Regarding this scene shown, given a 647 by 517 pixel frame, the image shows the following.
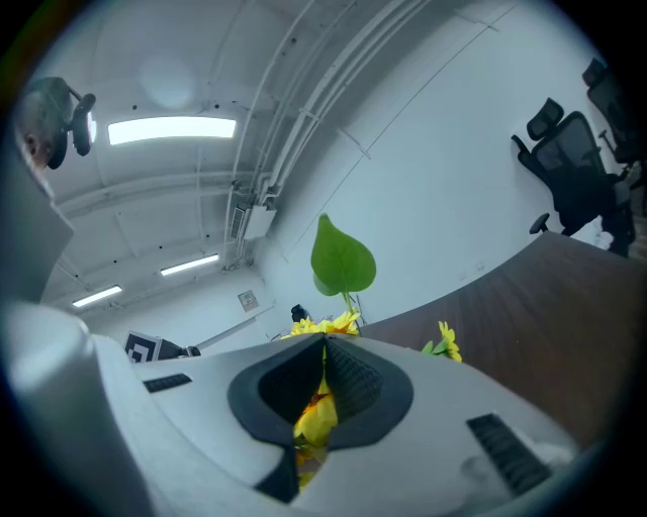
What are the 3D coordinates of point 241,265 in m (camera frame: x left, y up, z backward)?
(2.557, -0.291, -4.258)

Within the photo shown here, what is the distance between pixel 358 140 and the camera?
1.584 meters

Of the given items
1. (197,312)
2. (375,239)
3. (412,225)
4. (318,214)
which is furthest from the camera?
(197,312)

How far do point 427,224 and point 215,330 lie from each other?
4.742 meters

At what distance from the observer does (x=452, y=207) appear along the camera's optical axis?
1.185m

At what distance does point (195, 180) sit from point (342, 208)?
2.284 metres

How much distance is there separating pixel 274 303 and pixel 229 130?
4277 millimetres

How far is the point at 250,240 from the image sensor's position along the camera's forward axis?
369.2cm

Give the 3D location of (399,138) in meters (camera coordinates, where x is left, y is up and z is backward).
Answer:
(-0.785, 1.239, -1.289)

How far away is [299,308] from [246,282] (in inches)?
77.55

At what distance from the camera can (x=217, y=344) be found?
2.995 metres

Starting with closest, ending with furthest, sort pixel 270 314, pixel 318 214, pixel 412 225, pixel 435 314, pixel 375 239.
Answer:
pixel 435 314 → pixel 412 225 → pixel 375 239 → pixel 318 214 → pixel 270 314

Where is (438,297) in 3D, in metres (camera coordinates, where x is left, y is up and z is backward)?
(-1.296, -0.484, -1.492)

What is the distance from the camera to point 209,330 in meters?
3.038

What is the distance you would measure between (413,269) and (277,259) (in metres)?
2.881

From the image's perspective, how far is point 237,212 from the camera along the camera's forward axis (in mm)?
2340

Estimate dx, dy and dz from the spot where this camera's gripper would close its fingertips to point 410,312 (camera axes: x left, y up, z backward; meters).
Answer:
(-0.406, -0.215, -0.529)

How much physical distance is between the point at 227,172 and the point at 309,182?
1313mm

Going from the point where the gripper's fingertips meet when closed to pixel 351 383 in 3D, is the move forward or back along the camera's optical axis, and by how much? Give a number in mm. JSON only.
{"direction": "back", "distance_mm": 28}

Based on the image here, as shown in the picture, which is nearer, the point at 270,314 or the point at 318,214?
the point at 318,214

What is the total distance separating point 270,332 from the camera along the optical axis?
3.893 m

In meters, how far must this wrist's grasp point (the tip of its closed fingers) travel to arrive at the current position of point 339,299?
2.564

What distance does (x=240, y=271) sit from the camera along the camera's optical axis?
4.224 meters

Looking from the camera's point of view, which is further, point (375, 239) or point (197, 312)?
point (197, 312)

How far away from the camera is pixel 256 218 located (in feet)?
8.606

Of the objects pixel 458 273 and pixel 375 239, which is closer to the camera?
pixel 458 273

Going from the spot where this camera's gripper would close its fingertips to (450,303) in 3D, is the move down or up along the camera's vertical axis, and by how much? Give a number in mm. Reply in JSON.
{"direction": "down", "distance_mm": 129}
